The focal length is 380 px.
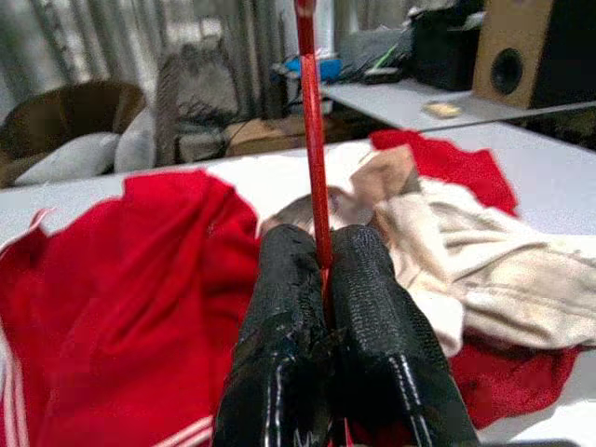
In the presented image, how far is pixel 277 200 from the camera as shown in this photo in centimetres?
36.0

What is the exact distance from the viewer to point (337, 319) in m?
0.07

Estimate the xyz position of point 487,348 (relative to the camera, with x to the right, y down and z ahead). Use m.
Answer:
(0.144, 0.101, 0.291)

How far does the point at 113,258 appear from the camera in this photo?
10.41 inches

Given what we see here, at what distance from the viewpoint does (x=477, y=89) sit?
1059 mm

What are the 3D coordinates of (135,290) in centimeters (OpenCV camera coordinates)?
(-9.7, 4.3, 22.3)

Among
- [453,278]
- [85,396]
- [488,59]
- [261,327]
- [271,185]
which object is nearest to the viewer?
[261,327]

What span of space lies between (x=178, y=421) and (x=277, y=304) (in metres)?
0.17

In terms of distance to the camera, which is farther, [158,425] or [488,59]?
[488,59]

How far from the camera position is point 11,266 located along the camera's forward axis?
11.28 inches

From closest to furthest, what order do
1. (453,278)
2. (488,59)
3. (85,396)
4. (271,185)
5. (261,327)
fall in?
(261,327), (85,396), (453,278), (271,185), (488,59)

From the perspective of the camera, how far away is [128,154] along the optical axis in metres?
1.31

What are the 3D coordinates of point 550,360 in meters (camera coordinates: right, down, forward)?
(0.179, 0.102, 0.272)

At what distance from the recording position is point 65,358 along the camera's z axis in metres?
0.20

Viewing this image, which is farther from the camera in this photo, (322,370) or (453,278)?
(453,278)

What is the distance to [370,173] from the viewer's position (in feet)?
1.09

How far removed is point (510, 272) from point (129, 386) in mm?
259

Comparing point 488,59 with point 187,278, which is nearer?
point 187,278

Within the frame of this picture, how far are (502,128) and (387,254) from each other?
851mm

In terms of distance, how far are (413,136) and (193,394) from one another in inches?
23.99

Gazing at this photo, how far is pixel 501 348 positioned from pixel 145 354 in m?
0.25

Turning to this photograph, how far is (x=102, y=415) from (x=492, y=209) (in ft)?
1.44

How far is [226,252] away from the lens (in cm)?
25.5
